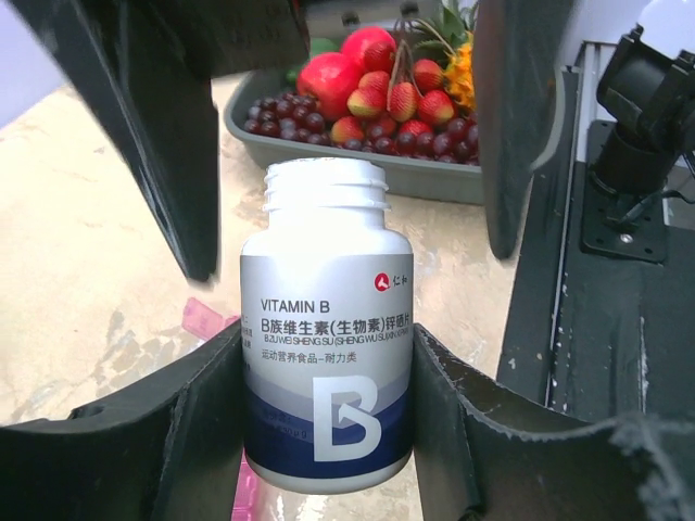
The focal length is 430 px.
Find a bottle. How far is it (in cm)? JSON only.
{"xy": [327, 276], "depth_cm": 10.4}
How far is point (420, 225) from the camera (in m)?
0.429
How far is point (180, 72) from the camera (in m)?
0.132
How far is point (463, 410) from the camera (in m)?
0.078
